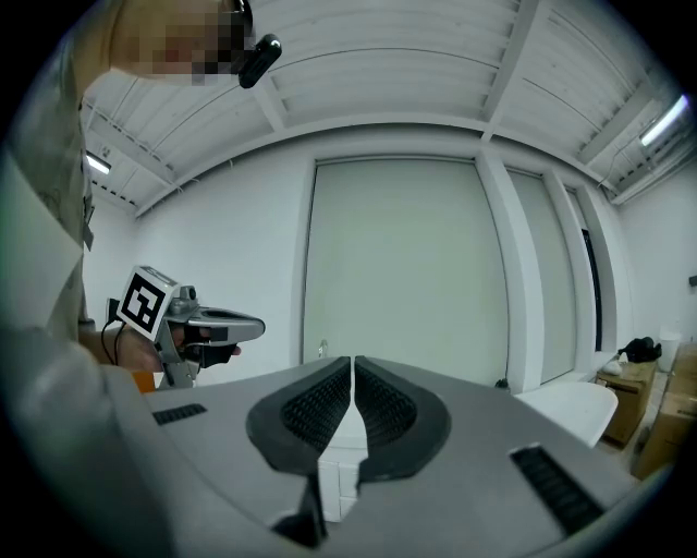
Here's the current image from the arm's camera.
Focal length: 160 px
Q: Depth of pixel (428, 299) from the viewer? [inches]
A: Its depth is about 40.8 in.
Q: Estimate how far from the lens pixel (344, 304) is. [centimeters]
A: It's roughly 107.4 cm from the lens.
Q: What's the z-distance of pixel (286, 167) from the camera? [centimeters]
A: Maybe 118.5 cm.
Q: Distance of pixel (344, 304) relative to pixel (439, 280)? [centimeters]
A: Looks like 66.7 cm.
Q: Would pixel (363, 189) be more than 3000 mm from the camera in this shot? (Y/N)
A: N
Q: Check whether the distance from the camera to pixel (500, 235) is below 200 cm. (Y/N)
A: Y
